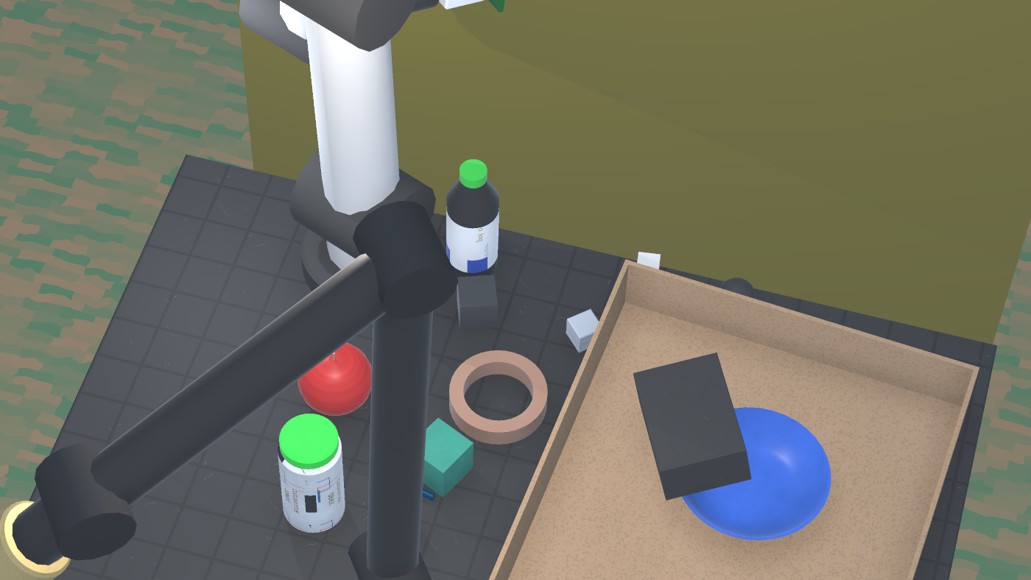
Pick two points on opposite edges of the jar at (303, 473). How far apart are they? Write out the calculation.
Real span ≈ 6.4 cm
Endpoints: (279, 475), (342, 471)
Span in the image = sqrt((342 - 279)^2 + (475 - 471)^2) = 63 px
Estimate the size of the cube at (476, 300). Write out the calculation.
Real span ≈ 5.7 cm
Endpoints: (475, 276), (478, 328)
Span in the image = sqrt((478 - 475)^2 + (328 - 276)^2) = 52 px
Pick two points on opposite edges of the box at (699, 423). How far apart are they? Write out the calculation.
Real span ≈ 9.3 cm
Endpoints: (648, 437), (735, 414)
Span in the image = sqrt((735 - 648)^2 + (437 - 414)^2) = 90 px
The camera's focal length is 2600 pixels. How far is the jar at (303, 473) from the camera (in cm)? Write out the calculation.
Depth = focal length * real span / span in the image = 2600 * 6.4 / 63 = 264.1 cm
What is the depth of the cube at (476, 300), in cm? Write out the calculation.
Depth = focal length * real span / span in the image = 2600 * 5.7 / 52 = 285.0 cm
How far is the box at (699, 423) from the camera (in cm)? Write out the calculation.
Depth = focal length * real span / span in the image = 2600 * 9.3 / 90 = 268.7 cm
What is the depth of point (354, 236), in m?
2.103
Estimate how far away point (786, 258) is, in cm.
322.9
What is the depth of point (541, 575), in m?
2.704
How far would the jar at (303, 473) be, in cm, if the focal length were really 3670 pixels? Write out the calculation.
Depth = focal length * real span / span in the image = 3670 * 6.4 / 63 = 372.8 cm
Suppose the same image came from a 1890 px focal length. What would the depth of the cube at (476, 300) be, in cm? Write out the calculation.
Depth = focal length * real span / span in the image = 1890 * 5.7 / 52 = 207.2 cm
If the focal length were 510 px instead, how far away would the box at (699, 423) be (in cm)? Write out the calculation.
Depth = focal length * real span / span in the image = 510 * 9.3 / 90 = 52.7 cm
